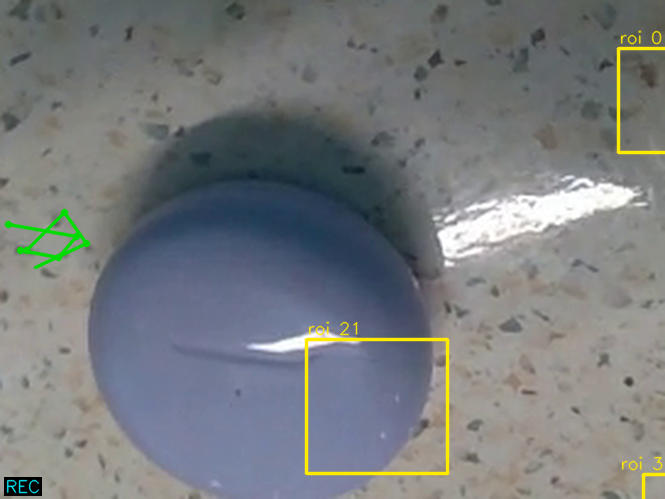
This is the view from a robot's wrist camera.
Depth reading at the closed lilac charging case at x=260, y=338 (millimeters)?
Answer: 129 mm
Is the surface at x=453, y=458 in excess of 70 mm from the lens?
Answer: yes
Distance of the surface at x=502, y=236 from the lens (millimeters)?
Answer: 136 mm
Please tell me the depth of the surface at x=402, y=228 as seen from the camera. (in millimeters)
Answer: 139 mm
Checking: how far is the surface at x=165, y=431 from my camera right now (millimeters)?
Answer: 137 mm
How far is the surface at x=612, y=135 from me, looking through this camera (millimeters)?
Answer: 126 mm
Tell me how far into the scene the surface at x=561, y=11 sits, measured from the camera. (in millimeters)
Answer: 120 mm
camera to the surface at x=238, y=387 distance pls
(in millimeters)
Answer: 132 mm
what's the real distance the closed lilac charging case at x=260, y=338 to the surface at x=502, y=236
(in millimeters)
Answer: 37 mm
